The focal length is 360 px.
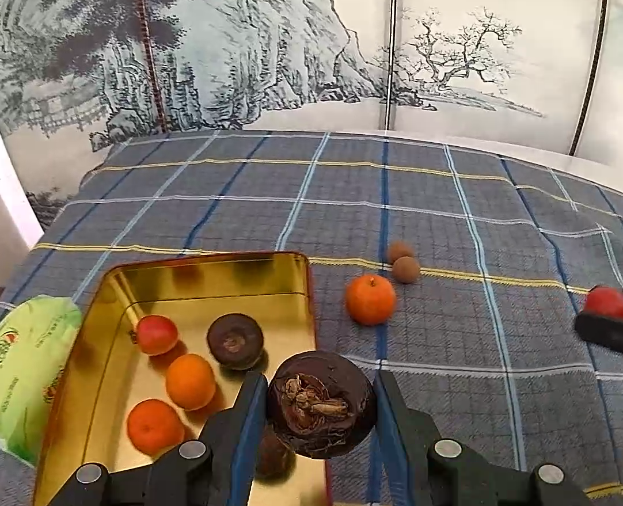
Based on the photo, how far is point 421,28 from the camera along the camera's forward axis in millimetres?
601

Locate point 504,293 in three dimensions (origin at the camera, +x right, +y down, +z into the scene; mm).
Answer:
(186, 35, 305)

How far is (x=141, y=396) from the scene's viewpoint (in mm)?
232

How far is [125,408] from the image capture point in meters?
0.222

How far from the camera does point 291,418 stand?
0.100 m

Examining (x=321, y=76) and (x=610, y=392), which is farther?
(x=321, y=76)

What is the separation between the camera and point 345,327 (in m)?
0.281

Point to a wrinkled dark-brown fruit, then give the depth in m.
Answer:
(322, 404), 0.099 m

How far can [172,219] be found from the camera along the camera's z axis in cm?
41.4

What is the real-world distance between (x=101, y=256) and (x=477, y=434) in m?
0.416

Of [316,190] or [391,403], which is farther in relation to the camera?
[316,190]

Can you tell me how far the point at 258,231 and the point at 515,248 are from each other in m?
0.287

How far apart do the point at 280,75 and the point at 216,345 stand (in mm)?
612

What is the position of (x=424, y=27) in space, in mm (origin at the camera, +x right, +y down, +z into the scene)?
(224, -472, 600)

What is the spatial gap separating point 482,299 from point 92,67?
83.7cm

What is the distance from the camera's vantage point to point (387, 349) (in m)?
0.263

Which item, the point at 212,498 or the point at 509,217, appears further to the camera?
the point at 509,217

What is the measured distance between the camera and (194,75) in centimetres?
65.0
